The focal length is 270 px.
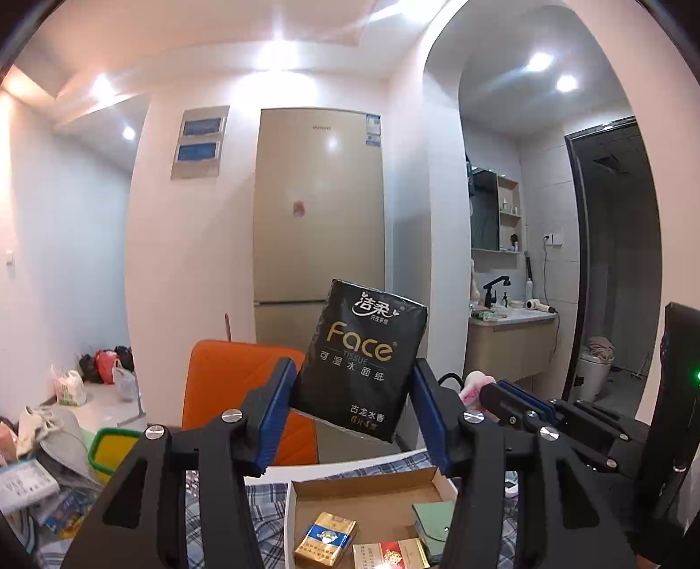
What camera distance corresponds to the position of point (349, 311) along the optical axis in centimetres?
11.9

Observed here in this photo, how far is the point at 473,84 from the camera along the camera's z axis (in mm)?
1340

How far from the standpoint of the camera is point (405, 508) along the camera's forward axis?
30.5cm

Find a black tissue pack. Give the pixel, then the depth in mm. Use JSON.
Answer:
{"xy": [361, 358], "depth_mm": 111}

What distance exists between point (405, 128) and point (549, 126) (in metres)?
1.352

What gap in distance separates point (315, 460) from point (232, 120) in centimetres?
179.1

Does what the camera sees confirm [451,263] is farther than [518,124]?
No

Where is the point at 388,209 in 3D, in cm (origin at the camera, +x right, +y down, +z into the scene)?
(24.3, -46.8, 164.7)

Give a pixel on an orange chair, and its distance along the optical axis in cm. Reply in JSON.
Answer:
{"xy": [231, 396], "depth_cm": 59.3}

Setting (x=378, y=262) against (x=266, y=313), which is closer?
(x=266, y=313)

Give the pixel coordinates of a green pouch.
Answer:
(435, 525)

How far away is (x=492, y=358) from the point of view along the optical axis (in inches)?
52.93

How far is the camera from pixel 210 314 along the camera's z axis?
1.430 meters

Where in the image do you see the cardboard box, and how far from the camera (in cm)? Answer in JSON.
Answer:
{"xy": [363, 486], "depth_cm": 34.1}

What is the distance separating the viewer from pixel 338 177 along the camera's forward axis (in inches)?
40.85

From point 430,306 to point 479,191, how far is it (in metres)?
1.080

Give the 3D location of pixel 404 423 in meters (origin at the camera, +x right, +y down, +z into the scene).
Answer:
(0.324, 0.827, 1.452)

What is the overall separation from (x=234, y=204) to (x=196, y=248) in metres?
0.335

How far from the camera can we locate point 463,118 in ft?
5.738

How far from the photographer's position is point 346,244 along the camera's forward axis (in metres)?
1.061

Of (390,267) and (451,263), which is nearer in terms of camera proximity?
(451,263)
